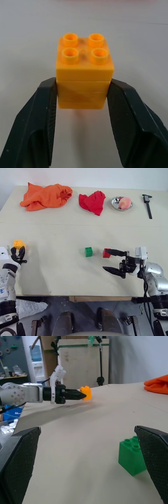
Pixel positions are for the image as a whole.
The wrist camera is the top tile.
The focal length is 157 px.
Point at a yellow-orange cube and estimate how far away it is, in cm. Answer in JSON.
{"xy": [84, 71], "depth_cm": 8.4}
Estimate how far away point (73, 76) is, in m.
0.086
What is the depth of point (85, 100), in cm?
10.2
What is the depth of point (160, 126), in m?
0.061
